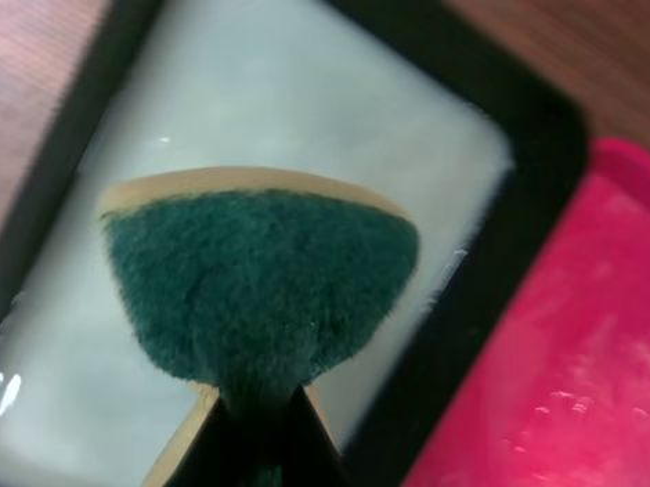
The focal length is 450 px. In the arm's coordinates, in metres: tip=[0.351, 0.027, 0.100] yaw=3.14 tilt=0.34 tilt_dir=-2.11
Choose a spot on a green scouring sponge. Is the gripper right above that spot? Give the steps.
Green scouring sponge: at (262, 255)
Spot straight below the gripper: (260, 409)
Gap right in the image ≈ -0.002 m
Gap up in the image ≈ 0.036 m
Image right, in the arm's axes = (cos(yaw), sin(yaw)) = (cos(3.14), sin(3.14)) = (-1.000, 0.002)
Image up, in the arm's axes = (-sin(yaw), cos(yaw)) = (-0.002, -1.000)
Move = gap right × image right + gap up × image up = -0.002 × (-1.000, 0.002) + 0.036 × (-0.002, -1.000) = (0.002, -0.036) m
Target = tip + move = (0.351, 0.027) + (0.002, -0.036) = (0.353, -0.009) m
Length of the move = √(0.002² + (-0.036)²) = 0.036 m
Lined up (within 0.02 m)? 0.036 ≥ 0.02, so no
